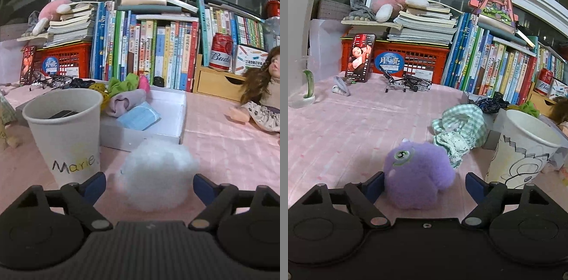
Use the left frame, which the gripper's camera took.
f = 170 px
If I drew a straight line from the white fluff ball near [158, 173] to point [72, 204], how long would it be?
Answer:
Around 8.4 cm.
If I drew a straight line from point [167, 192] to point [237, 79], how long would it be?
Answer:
Around 46.2 cm.
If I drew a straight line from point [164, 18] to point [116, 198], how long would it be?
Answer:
Around 51.9 cm.
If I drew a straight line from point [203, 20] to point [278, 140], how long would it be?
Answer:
Around 41.4 cm.
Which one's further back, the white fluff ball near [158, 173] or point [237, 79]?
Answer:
Point [237, 79].
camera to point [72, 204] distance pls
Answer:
Around 7.0 cm.
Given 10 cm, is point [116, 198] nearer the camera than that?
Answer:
No.
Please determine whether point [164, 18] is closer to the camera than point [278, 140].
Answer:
No.
